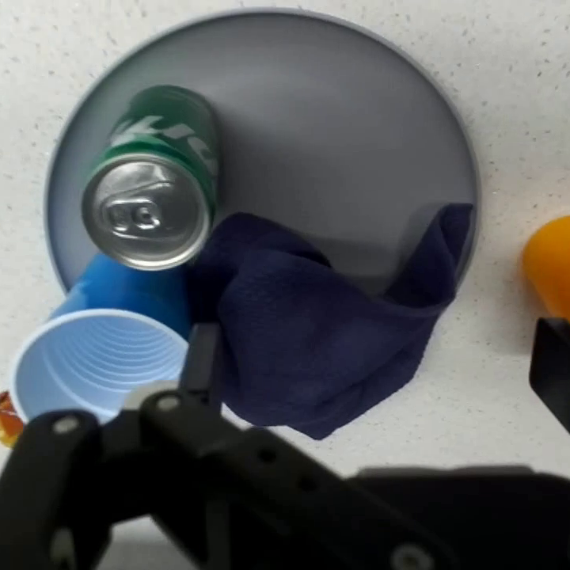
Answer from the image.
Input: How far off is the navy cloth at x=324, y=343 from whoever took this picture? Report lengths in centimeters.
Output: 33.7 centimeters
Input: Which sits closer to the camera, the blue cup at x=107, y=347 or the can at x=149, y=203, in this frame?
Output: The can
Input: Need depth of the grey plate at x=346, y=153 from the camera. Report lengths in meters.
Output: 0.345 meters
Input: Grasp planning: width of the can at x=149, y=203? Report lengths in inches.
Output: 2.0 inches
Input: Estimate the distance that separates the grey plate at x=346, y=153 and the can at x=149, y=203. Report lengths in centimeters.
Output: 14.5 centimeters
